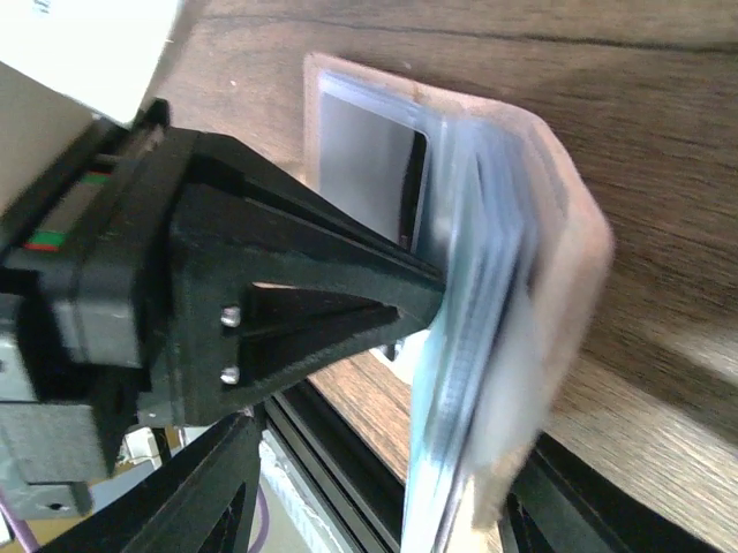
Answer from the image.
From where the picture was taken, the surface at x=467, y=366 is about 3.5in away.
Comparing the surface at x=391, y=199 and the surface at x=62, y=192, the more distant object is the surface at x=391, y=199.
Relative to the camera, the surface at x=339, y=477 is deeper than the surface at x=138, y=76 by 7.6in.
